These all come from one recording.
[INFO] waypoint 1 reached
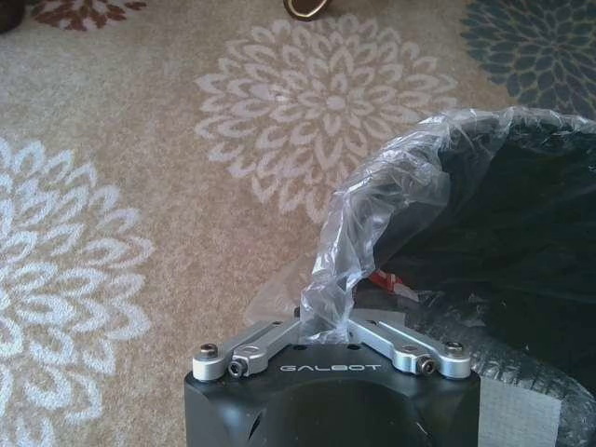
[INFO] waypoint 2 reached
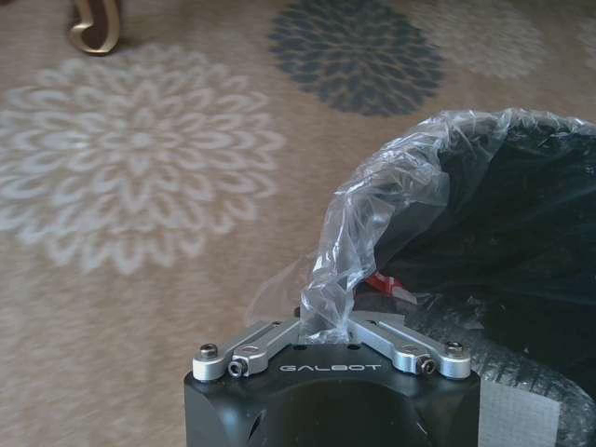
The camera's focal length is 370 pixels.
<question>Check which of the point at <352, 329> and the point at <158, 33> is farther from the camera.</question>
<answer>point at <158, 33></answer>
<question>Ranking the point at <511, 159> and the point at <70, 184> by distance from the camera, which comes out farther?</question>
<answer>point at <70, 184></answer>
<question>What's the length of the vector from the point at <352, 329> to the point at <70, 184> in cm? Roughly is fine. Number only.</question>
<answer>53</answer>
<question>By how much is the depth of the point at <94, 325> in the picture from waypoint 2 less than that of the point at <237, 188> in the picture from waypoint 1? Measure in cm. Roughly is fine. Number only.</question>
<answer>8</answer>
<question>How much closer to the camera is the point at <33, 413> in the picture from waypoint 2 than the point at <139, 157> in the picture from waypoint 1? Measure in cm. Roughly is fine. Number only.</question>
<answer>14</answer>
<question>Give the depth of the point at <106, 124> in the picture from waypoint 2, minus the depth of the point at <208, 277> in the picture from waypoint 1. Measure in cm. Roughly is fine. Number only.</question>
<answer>10</answer>
